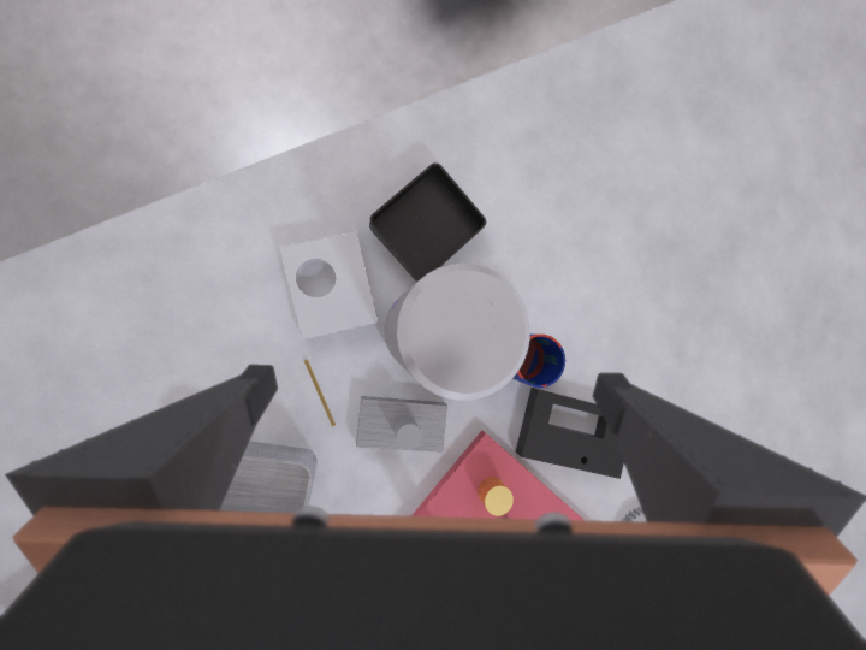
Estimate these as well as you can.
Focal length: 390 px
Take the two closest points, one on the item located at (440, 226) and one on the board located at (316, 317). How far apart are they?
1.1 cm

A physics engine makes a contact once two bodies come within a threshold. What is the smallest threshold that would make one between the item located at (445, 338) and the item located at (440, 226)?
0.5 cm

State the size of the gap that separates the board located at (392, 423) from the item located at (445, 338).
2.1 cm

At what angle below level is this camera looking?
80 degrees

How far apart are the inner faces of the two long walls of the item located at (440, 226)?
5.7 cm

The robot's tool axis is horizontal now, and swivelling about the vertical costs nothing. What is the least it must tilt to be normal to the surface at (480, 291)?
90 degrees

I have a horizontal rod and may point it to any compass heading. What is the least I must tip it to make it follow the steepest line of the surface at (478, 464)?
0 degrees

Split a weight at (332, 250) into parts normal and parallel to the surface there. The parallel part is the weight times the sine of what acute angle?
0 degrees

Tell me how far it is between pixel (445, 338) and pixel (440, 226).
14.8 cm

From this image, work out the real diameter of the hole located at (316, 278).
2.7 cm

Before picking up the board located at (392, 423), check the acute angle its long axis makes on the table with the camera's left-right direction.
6 degrees

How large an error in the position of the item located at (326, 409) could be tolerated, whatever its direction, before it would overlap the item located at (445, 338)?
5.7 cm

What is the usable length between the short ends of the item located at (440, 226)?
6.6 cm

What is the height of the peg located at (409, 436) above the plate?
2.0 cm

